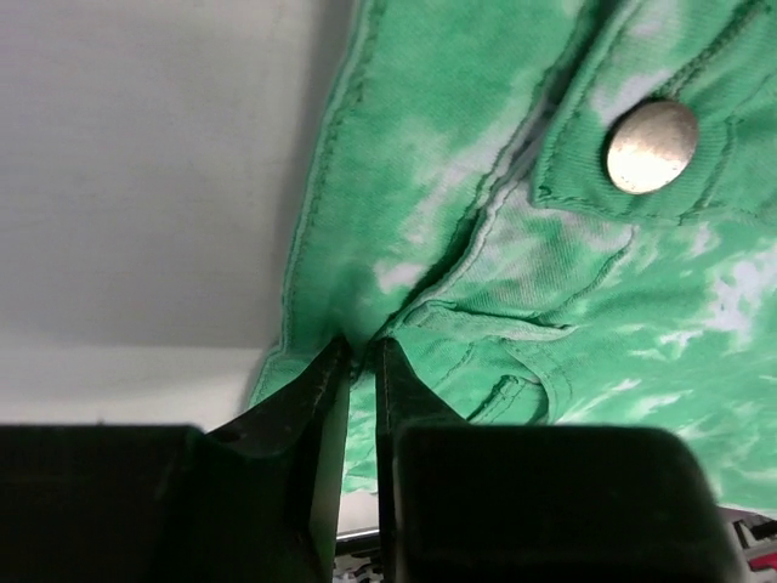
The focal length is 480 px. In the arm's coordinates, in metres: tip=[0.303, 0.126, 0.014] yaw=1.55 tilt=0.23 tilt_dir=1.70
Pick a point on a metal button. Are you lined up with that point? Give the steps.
Metal button: at (652, 146)
Spot straight below the gripper: (361, 346)
Error right in the image ~ 0.077 m
Error up in the image ~ 0.059 m
Image right, in the arm's axes = (cos(yaw), sin(yaw)) = (cos(1.55), sin(1.55)) = (0.021, 1.000)
Image up, in the arm's axes = (-sin(yaw), cos(yaw)) = (-1.000, 0.021)
Move = error right * image right + error up * image up = 0.077 * (0.021, 1.000) + 0.059 * (-1.000, 0.021) = (-0.057, 0.078) m
Goal = tip + move = (0.303, 0.126) + (-0.057, 0.078) = (0.246, 0.204) m
Length of the move = sqrt((-0.057)**2 + 0.078**2) = 0.097 m
Lined up (within 0.02 m)? 0.097 >= 0.02, so no
